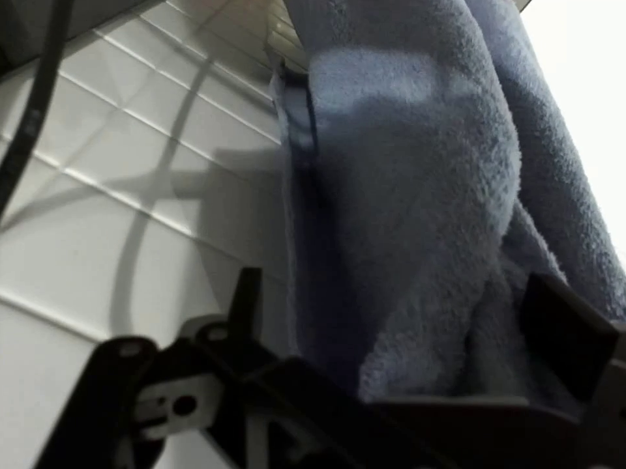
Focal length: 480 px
How far is the point at <223, 131> from me, looking through this camera in centimetres? Leave out the unit.
31.3
How far is the point at <0, 79> from where the picture was taken in centimetres? Leave out the unit.
22.0
Estimate the camera's range to the point at <111, 150>. Answer in centimetres. Leave out the unit.
23.2
